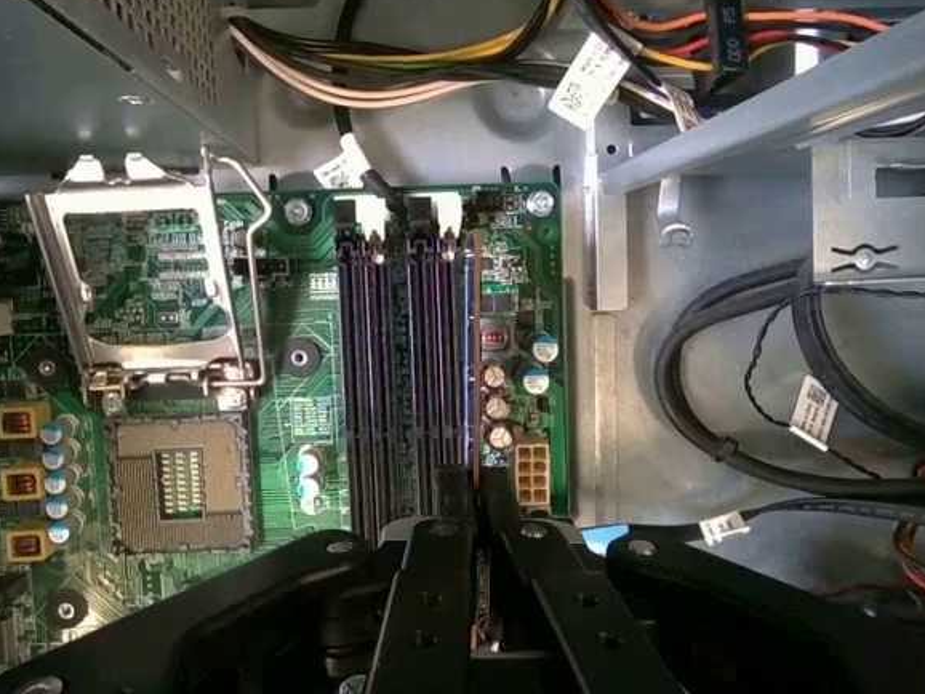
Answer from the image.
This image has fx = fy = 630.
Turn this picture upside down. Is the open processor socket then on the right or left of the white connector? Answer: right
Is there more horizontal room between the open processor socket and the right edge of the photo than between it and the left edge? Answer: yes
